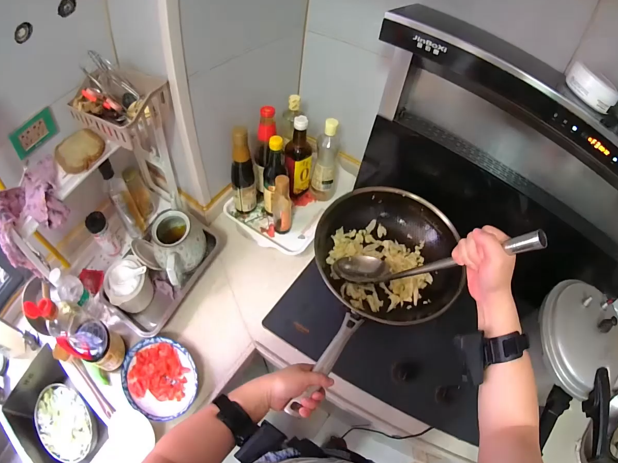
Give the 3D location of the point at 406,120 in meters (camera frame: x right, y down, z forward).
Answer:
(0.221, -0.259, 0.681)

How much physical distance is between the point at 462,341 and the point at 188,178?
2.248 feet

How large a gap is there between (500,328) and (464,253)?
0.362 feet

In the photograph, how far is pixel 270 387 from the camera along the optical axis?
1.319 ft

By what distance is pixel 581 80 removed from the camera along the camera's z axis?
334mm

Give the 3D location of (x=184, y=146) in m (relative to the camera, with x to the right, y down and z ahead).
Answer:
(-0.277, -0.183, 0.643)

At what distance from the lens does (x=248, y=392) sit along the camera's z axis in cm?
39.7

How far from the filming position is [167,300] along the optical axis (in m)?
0.689

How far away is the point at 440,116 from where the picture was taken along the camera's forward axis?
2070mm

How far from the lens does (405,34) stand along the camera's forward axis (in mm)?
438

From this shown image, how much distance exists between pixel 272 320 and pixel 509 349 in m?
0.495

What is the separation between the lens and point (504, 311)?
0.334 m

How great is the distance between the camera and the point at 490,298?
13.47 inches

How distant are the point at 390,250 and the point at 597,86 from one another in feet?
1.877

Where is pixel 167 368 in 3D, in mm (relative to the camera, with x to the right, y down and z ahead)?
(-304, 286, 578)

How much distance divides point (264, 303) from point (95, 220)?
19.23 inches

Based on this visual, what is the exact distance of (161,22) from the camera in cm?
40.4
